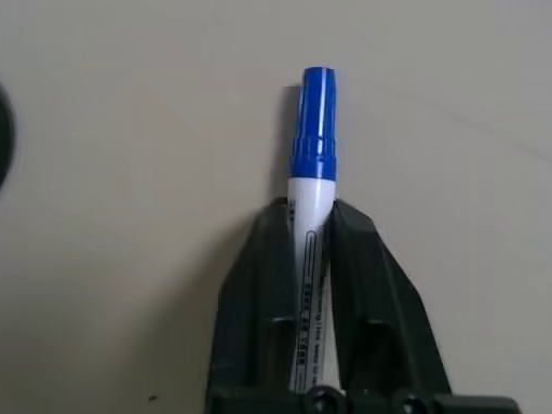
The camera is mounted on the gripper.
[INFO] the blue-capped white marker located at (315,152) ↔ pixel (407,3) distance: 2.2 inches
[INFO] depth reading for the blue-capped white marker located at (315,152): 4.5 inches
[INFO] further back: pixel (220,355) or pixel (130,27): pixel (130,27)
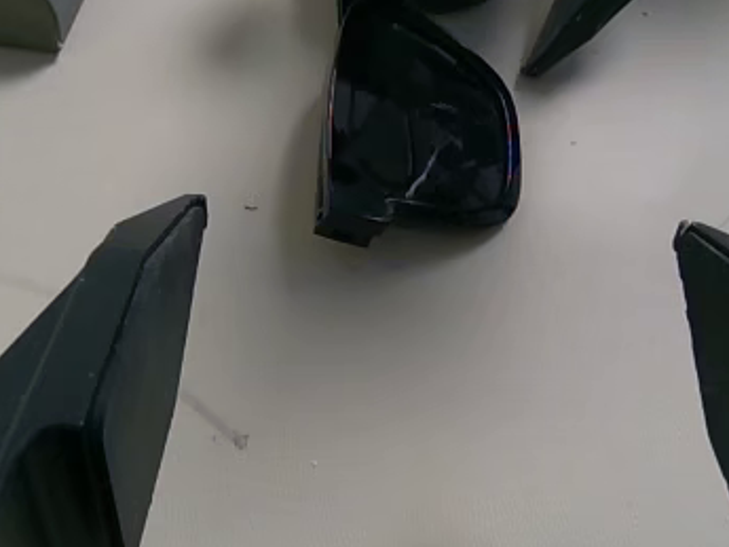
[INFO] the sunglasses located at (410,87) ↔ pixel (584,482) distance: 4.0 inches
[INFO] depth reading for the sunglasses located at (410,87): 8.2 inches
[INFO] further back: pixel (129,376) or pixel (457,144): pixel (457,144)
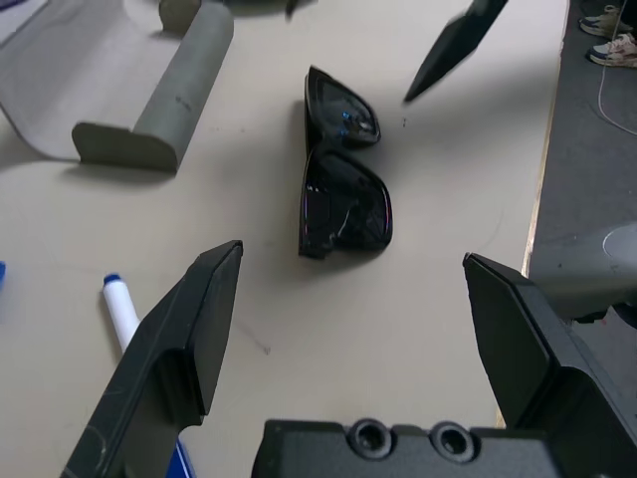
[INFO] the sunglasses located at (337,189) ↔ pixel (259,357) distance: 3.8 inches
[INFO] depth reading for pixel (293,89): 11.4 inches
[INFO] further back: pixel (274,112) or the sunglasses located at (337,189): pixel (274,112)
